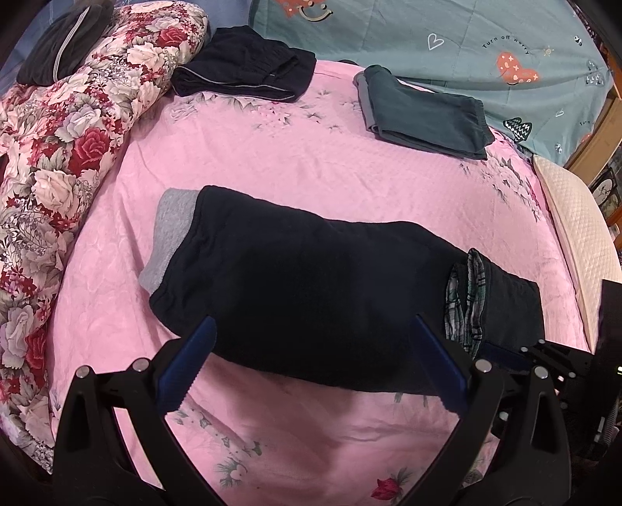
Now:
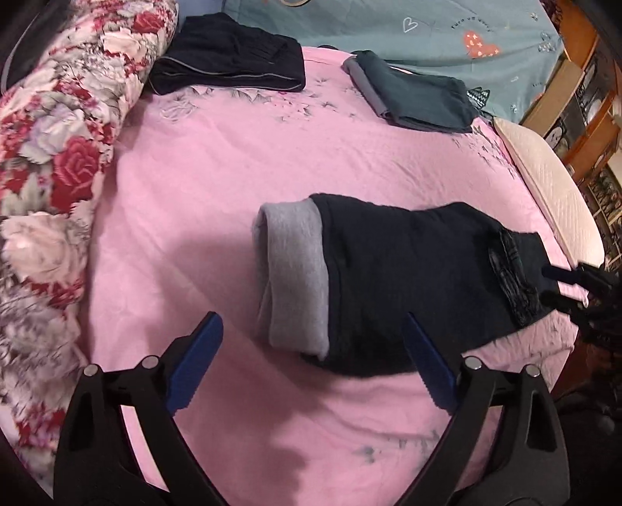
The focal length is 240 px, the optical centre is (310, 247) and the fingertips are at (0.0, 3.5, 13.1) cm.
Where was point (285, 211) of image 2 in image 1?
[175, 194]
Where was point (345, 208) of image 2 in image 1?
[217, 198]
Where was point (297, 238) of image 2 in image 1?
[172, 213]
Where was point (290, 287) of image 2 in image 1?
[157, 245]
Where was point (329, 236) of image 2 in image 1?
[197, 218]
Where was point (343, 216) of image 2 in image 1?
[211, 204]
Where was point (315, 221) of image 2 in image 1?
[190, 205]
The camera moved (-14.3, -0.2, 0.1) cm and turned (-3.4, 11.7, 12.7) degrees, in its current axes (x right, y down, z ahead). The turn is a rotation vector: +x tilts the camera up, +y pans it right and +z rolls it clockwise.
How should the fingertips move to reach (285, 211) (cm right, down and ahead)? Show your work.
Same point in image 1: (175, 194)
Lens distortion: too large to triangulate
Estimated depth ≈ 14.8 cm
Right of the camera = (x − centre x) × depth ÷ focal length = (285 − 310) × 14.8 ÷ 240 = -1.5 cm
Down from the camera = (y − centre y) × depth ÷ focal length = (211 − 247) × 14.8 ÷ 240 = -2.2 cm
Offset = (right, down, depth) − fingertips = (-1.5, -2.2, 14.8) − (0.0, 3.5, 13.1) = (-1.5, -5.7, 1.7) cm
Between the fingers? no
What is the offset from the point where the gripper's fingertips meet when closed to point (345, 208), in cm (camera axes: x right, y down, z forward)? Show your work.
Same point in image 1: (217, 198)
Lens distortion: small
With the camera's turn undone = (217, 198) rotated by (3.4, -11.7, -12.7) degrees = (142, 207)
Parallax in x = 142 − 345 = -203 px
Pixels from centre = 142 − 310 = -168 px
Depth = (focal length × move right − pixels from centre × move ahead) ÷ parallax = (240 × (-14.3) − (-168) × 0.1) ÷ (-203) = (-3432 − (-16.8)) ÷ (-203) = -3415.2 ÷ (-203) = 16.8 cm
Right of the camera = (x − centre x) × depth ÷ focal length = (345 − 310) × 16.8 ÷ 240 = 2.5 cm
Down from the camera = (y − centre y) × depth ÷ focal length = (208 − 247) × 16.8 ÷ 240 = -2.7 cm
Offset = (right, down, depth) − fingertips = (2.5, -2.7, 16.8) − (0.0, 3.5, 13.1) = (2.5, -6.2, 3.7) cm
Between the fingers? no
